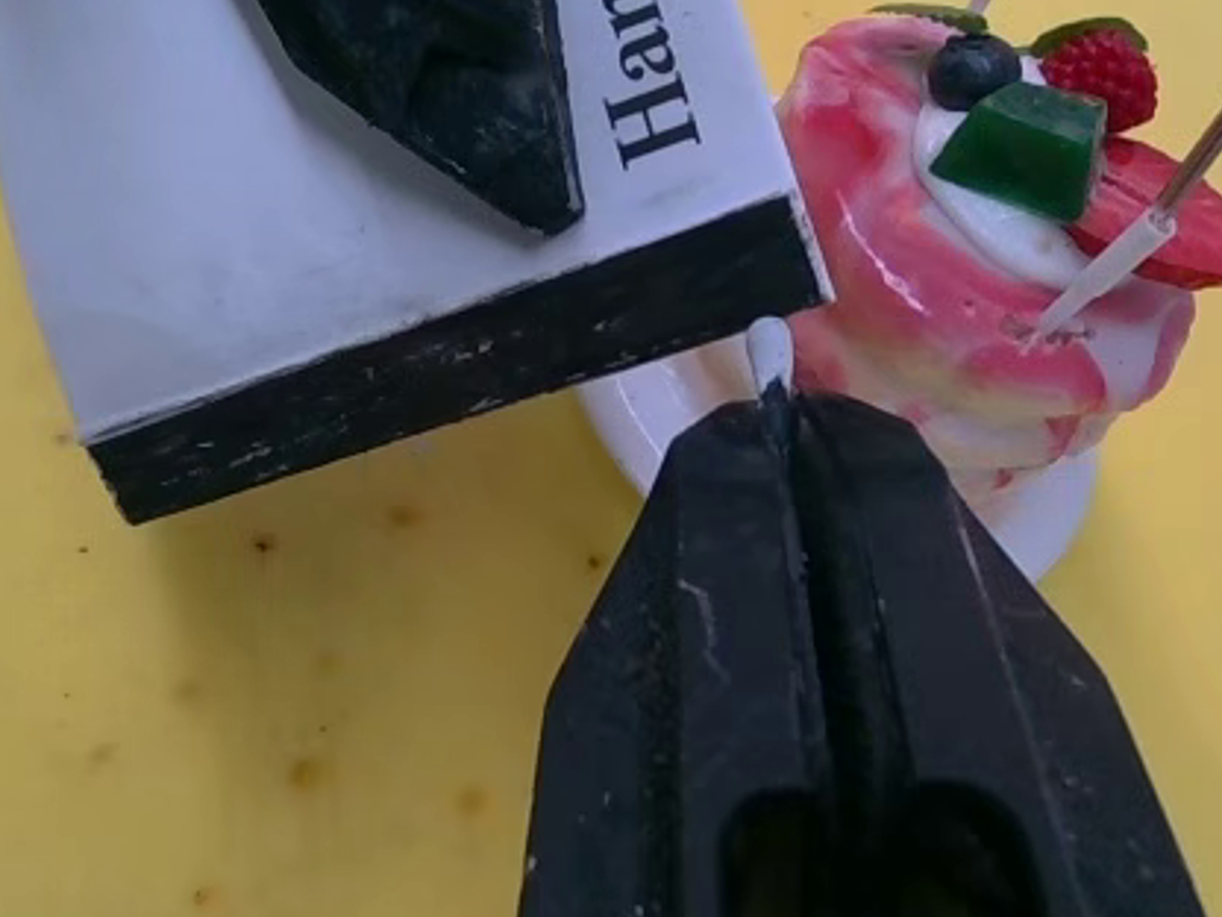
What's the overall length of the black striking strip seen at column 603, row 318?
About 8.0 centimetres
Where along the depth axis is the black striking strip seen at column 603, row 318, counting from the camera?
About 11.6 centimetres
